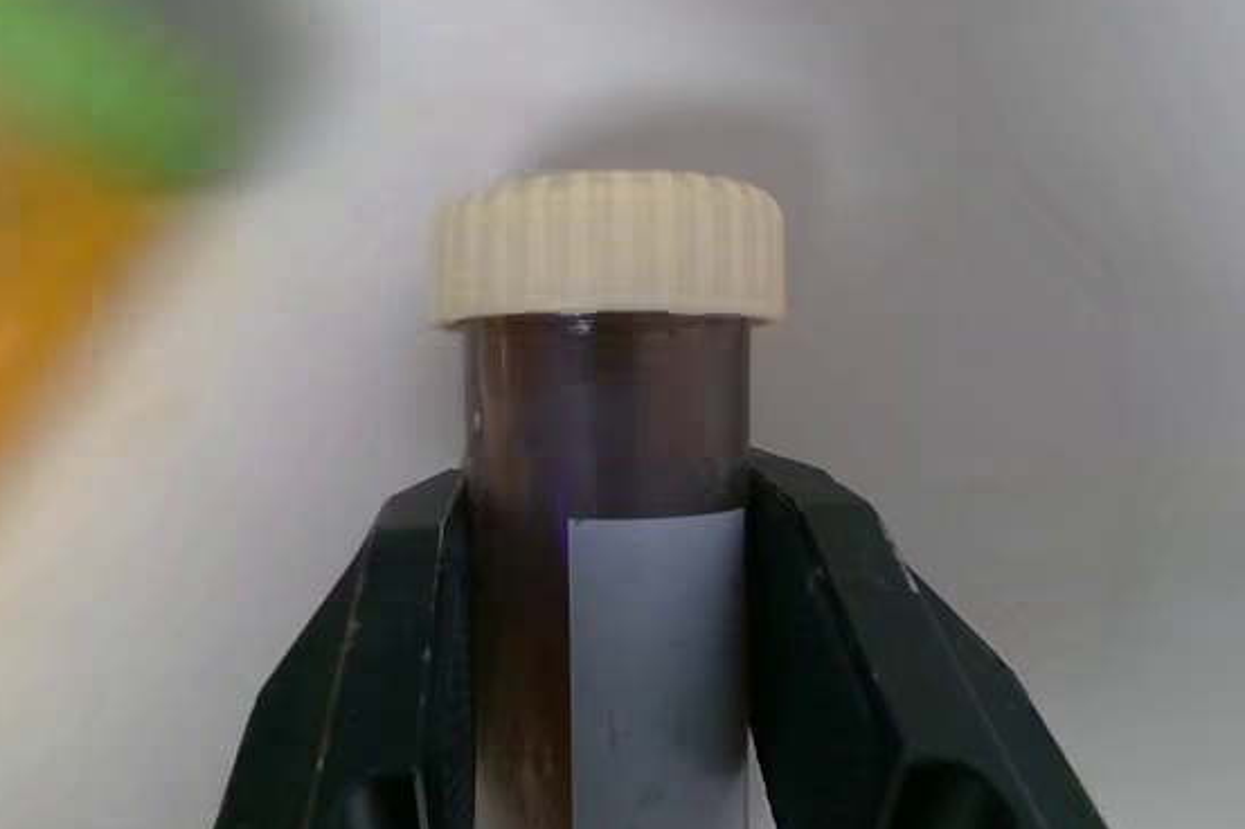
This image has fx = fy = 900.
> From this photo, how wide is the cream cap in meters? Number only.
0.011
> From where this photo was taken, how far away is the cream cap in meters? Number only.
0.075
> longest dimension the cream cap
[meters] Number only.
0.032
